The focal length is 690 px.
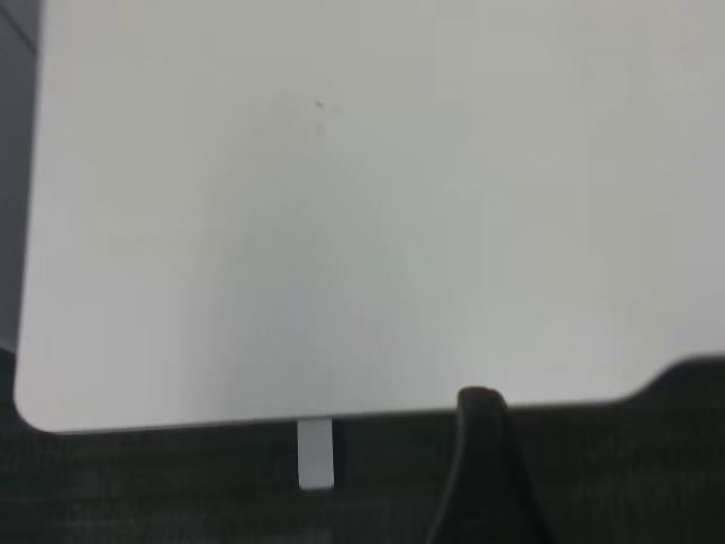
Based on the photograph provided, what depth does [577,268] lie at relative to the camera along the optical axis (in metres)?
0.479

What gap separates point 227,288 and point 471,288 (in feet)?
0.558

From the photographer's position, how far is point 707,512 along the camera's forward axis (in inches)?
48.13

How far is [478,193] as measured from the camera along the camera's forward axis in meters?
0.500

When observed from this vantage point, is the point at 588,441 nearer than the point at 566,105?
No

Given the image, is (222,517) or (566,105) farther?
(222,517)

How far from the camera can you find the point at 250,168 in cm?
51.4

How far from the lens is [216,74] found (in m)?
0.541

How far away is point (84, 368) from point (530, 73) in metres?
0.386

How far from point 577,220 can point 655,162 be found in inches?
2.89

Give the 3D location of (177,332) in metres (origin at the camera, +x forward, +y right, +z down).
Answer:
(0.477, -0.132, 0.036)

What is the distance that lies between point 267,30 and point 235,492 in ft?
3.118

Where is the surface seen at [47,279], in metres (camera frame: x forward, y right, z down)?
(0.493, -0.227, -0.001)

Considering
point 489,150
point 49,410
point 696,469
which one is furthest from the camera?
point 696,469

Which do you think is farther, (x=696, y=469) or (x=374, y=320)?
(x=696, y=469)

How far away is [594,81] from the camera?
52.5 centimetres

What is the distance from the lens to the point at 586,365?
45.7 cm

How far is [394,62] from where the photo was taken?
53.7 centimetres

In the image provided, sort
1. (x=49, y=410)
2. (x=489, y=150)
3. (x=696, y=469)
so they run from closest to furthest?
(x=49, y=410), (x=489, y=150), (x=696, y=469)

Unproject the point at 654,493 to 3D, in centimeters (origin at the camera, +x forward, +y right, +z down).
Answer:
(123.4, 50.0, 37.6)

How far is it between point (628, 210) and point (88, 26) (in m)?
0.439

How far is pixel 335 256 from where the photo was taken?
48.9 cm

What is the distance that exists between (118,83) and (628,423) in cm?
106.8
